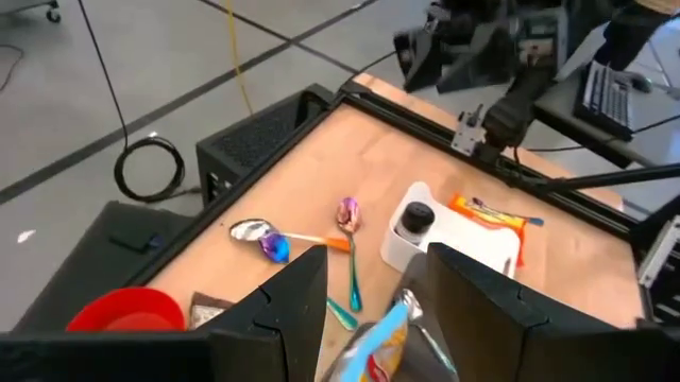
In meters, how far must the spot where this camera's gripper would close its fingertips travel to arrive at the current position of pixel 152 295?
0.386

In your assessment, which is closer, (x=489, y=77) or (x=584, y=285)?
(x=489, y=77)

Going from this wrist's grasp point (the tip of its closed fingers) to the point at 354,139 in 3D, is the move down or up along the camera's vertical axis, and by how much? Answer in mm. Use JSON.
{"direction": "up", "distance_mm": 141}

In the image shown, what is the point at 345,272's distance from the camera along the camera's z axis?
0.535m

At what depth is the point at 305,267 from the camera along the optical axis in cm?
8.6

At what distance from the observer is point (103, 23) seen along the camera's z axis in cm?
242.0

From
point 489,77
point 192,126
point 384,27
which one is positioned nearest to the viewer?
point 489,77

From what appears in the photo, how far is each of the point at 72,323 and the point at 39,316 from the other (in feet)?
1.551

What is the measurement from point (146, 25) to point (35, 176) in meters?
1.587

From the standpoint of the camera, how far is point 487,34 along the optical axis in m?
0.326

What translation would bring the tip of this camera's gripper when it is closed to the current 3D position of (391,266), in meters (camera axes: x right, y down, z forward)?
(0.069, 0.099, 0.451)

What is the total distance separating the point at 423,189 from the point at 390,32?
336.2cm

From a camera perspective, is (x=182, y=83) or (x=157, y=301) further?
(x=182, y=83)

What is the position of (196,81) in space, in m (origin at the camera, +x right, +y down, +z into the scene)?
(-0.949, -0.734, 2.212)

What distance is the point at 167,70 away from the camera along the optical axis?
222.0cm

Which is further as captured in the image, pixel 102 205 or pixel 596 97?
pixel 102 205

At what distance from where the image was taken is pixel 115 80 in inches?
80.15

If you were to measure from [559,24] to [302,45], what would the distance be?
111.20 inches

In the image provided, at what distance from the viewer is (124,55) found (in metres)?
2.220

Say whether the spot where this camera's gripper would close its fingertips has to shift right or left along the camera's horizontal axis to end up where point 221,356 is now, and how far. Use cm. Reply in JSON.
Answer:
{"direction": "left", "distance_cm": 2.3}

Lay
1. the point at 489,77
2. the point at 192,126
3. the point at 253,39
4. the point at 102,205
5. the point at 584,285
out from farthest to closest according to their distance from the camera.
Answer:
the point at 253,39
the point at 192,126
the point at 102,205
the point at 584,285
the point at 489,77

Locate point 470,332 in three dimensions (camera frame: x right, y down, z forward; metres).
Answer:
(0.029, 0.031, 0.078)

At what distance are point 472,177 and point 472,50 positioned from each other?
1.584ft

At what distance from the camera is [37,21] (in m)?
2.231

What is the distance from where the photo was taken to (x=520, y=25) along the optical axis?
32.1 centimetres

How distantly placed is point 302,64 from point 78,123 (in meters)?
1.522

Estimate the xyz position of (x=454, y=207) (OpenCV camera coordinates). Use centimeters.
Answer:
(21.6, 2.5, 66.8)
